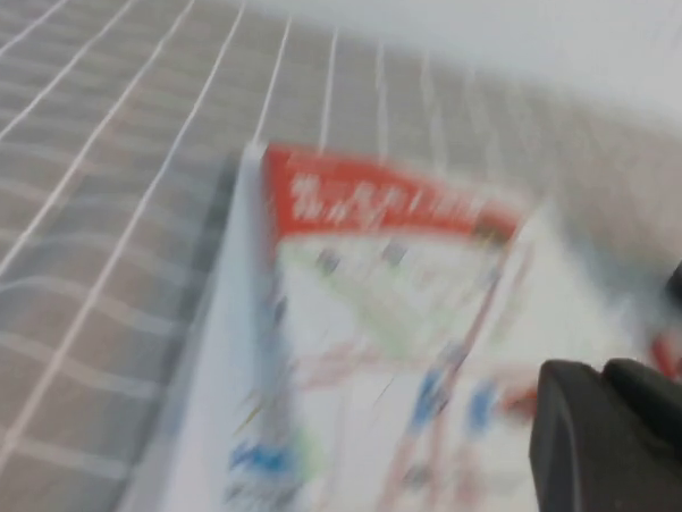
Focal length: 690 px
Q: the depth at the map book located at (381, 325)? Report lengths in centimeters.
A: It's about 31.2cm away.
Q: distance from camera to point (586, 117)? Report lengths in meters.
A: I'd say 0.732m.
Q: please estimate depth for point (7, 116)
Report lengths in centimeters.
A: 43.3cm from the camera.
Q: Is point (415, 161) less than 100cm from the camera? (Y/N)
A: Y.
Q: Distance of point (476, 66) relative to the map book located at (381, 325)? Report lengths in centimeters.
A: Approximately 50.8cm.
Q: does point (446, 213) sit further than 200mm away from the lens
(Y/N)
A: Y.
